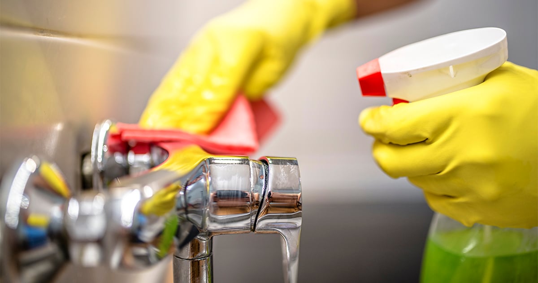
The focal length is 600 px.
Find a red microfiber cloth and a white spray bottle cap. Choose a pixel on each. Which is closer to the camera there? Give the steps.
Red microfiber cloth: at (218, 142), depth: about 54.1 cm
White spray bottle cap: at (435, 65), depth: about 40.1 cm
Depths: 40.1 < 54.1
Closer to the camera: white spray bottle cap
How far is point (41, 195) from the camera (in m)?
0.342
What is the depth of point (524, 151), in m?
0.414
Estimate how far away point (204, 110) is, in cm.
60.1
